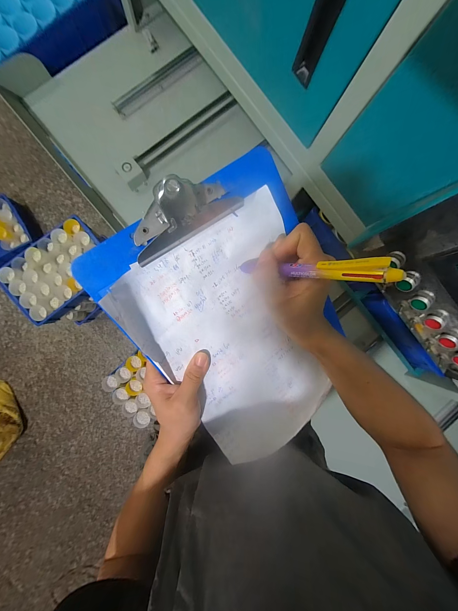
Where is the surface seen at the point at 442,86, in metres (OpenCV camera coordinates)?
(0.253, -0.260, 0.271)

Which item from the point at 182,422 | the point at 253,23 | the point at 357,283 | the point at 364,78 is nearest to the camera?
the point at 182,422

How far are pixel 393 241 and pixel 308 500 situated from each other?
40.6cm

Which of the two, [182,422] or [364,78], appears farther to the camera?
[364,78]

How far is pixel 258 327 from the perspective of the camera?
0.880 feet

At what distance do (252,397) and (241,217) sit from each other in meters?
0.22

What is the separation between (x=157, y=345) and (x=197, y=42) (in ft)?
2.44

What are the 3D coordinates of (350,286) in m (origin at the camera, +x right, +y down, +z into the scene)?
(0.362, -0.058, 0.678)

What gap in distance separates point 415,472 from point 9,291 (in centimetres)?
131.1

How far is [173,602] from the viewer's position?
0.14 meters

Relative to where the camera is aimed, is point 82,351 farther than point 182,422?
Yes

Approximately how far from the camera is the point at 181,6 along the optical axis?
1.628 ft

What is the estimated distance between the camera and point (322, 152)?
457mm

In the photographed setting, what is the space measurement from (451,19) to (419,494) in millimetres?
487

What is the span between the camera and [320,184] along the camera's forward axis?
0.51m

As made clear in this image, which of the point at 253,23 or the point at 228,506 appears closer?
the point at 228,506

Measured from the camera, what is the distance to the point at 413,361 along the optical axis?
2.195 feet

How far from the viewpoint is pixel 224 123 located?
2.473ft

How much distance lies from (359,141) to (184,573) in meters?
0.58

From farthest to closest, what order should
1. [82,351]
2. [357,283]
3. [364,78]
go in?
[82,351] > [357,283] > [364,78]

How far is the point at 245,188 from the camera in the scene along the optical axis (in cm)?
23.1

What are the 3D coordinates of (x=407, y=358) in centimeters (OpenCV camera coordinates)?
(53.5, 15.9, 68.4)

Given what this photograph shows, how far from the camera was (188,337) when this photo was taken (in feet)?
0.81
